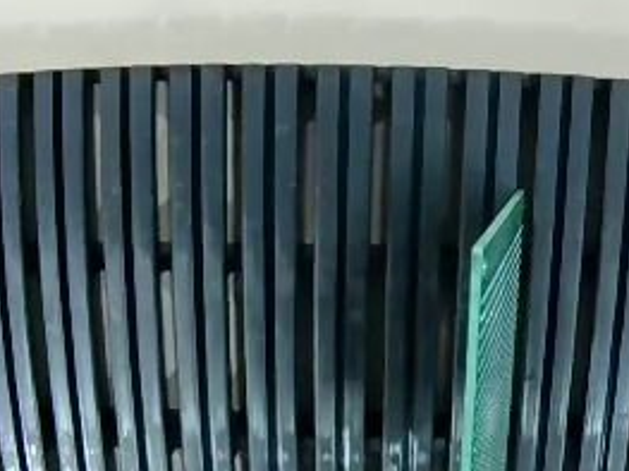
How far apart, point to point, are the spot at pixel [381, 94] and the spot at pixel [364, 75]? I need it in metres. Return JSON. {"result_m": 0.007}
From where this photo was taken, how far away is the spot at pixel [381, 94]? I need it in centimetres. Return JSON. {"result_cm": 18.4}
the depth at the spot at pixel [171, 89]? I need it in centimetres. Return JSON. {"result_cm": 18.3}
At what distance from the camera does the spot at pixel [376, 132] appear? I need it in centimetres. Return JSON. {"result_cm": 18.5}
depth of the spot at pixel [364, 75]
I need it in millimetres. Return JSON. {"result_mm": 179}
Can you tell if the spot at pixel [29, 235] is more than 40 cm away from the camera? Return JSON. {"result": false}
